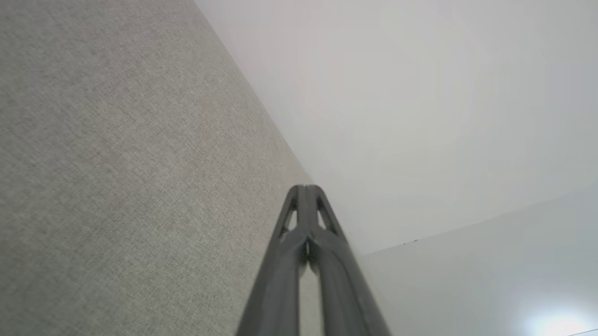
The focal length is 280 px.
Taking depth into account, point (410, 167) and point (66, 51) are 675 millimeters apart.
Measured from the camera, point (58, 131) is 155 millimeters away.
The distance between the lens and point (21, 114) is 141 millimeters.
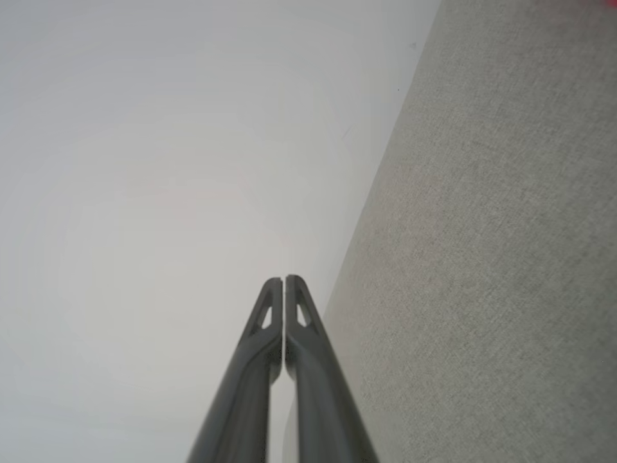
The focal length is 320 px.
Taking depth into account, point (483, 287) and point (545, 398) are 64 millimeters apart.
Measured from the camera, point (590, 226) is 150 millimeters away.
The distance between the lens and point (483, 287) is 202 millimeters.
